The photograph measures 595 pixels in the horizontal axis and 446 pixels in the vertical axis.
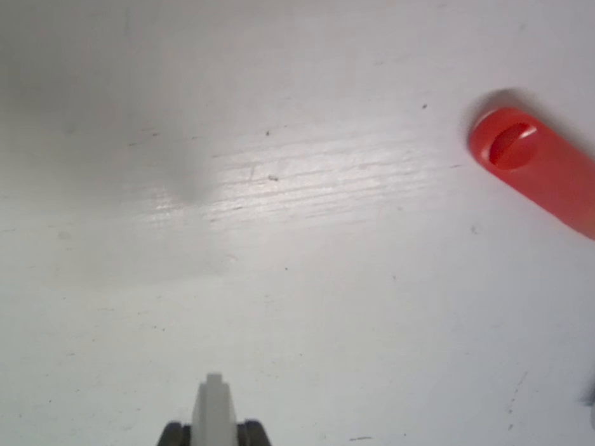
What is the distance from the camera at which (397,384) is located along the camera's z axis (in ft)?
0.620

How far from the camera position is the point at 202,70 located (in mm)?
103

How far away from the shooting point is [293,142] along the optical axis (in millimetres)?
119

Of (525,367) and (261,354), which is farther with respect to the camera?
(525,367)

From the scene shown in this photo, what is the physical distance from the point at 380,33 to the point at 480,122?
40 millimetres

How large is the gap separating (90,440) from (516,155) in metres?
0.184

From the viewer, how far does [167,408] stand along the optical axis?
169 mm

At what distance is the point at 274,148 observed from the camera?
118 millimetres

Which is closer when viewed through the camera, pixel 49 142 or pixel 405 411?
pixel 49 142

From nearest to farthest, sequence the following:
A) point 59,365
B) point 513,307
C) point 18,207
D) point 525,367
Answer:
point 18,207, point 59,365, point 513,307, point 525,367

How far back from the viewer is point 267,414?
0.601 ft

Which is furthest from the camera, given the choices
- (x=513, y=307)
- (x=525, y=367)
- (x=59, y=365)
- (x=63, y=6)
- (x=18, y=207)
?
(x=525, y=367)

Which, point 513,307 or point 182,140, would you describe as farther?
point 513,307

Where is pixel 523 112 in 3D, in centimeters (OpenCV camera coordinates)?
(5.8, -2.8, 12.4)

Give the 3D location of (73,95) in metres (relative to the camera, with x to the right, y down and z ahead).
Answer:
(-0.056, -0.030, 0.098)

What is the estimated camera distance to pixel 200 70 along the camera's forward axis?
102 mm

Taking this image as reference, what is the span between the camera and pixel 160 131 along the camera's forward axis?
10.8 centimetres

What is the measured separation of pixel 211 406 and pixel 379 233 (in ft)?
0.263

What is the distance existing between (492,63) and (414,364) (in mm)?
111

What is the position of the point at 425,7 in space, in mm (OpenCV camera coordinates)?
(29, -49, 107)

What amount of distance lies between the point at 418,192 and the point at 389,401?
97 millimetres

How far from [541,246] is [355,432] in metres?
0.107

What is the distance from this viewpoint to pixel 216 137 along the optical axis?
0.113m
